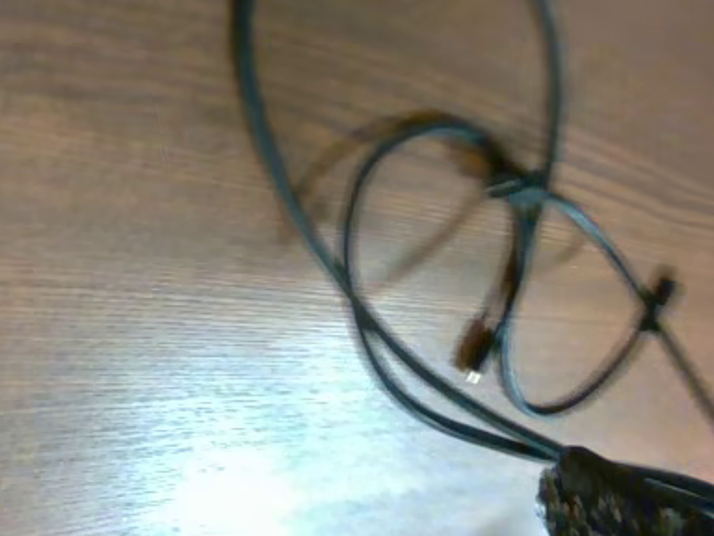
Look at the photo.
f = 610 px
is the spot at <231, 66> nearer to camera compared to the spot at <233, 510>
yes
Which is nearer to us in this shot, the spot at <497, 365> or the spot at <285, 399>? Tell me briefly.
The spot at <285, 399> is closer to the camera.
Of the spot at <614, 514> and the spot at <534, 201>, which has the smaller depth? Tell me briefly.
the spot at <614, 514>
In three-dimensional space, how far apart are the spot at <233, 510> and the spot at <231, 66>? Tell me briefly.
About 194 millimetres apart.
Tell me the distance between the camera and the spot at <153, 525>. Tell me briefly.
The camera is 249 millimetres from the spot at <153, 525>.
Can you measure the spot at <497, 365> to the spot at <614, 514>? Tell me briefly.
Just about 273 millimetres.
